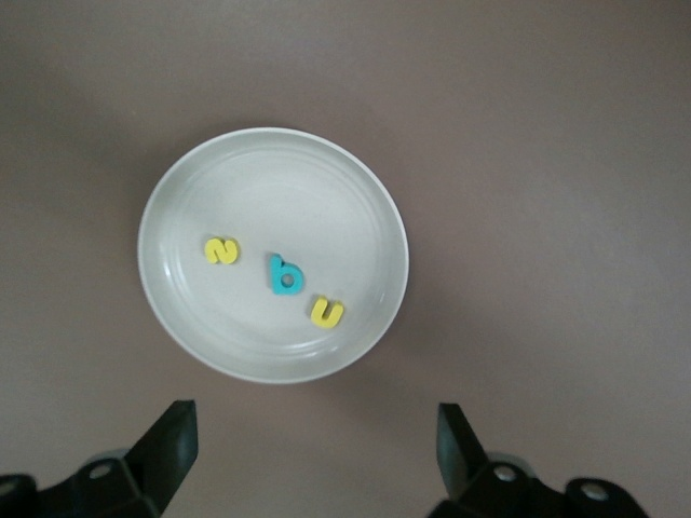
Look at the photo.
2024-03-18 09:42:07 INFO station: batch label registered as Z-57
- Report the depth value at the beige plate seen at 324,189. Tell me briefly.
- I'd say 0.310 m.
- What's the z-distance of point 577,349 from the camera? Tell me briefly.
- Approximately 0.368 m.
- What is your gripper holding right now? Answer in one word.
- Nothing
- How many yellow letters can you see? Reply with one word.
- Two
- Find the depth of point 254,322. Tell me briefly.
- Roughly 0.345 m from the viewpoint.
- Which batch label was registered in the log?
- It was Z-57.
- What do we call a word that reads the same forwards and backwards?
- A word that reads the same in both directions is called a palindrome.
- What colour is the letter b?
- The letter b is blue.
